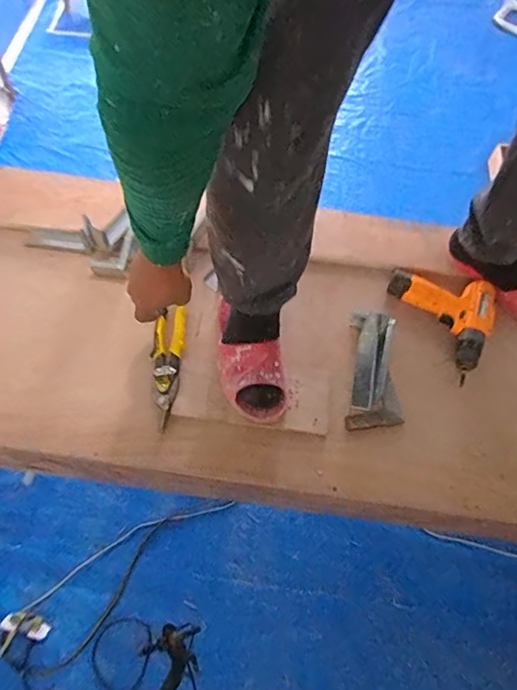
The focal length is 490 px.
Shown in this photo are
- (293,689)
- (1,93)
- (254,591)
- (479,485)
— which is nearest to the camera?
(479,485)

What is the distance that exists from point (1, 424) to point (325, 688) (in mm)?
1092

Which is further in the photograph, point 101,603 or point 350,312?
point 101,603

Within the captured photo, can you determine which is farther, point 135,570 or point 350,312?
point 135,570

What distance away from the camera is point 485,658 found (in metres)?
1.360

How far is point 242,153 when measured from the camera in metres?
0.458

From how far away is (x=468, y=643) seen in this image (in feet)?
4.541

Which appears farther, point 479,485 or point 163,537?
point 163,537

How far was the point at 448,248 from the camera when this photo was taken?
1020mm

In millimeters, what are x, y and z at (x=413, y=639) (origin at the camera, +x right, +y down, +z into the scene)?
(446, 849, 1386)

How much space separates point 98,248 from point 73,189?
147 millimetres

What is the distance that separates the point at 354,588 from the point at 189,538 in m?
0.530

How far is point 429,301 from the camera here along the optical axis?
934mm

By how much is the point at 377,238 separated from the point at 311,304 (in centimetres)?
23.0

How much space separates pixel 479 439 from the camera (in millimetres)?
871

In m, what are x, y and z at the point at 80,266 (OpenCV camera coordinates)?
(-0.354, -0.155, 0.965)

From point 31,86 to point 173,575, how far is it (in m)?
2.327

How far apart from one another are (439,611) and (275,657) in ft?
1.669

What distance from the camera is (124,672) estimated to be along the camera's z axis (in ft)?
4.074

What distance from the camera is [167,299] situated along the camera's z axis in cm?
65.0

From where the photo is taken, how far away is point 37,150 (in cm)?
212.7

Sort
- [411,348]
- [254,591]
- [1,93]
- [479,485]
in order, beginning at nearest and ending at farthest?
[479,485] → [411,348] → [254,591] → [1,93]

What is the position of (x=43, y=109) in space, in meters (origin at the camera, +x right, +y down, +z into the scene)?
(-1.004, -1.095, 2.286)
